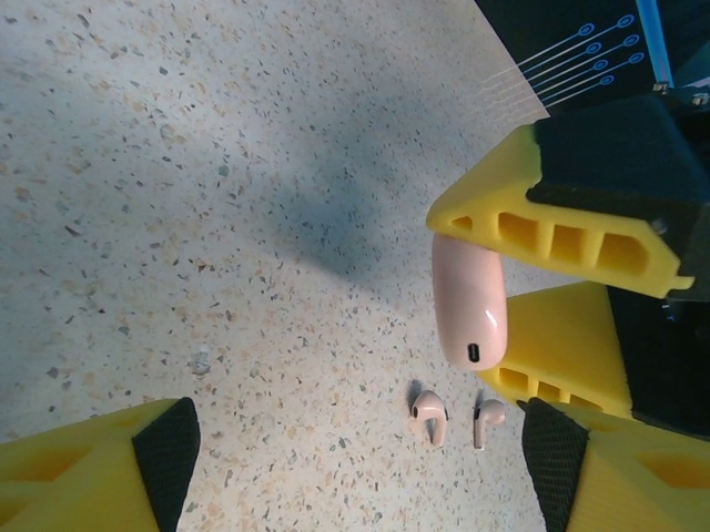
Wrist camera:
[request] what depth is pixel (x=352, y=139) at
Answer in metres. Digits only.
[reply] 0.232
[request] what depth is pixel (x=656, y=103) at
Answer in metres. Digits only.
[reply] 0.110
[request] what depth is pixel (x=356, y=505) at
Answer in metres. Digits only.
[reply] 0.176
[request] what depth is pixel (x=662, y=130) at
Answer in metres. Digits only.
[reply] 0.099
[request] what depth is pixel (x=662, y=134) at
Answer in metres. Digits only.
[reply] 0.098
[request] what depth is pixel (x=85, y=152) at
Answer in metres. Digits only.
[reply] 0.124
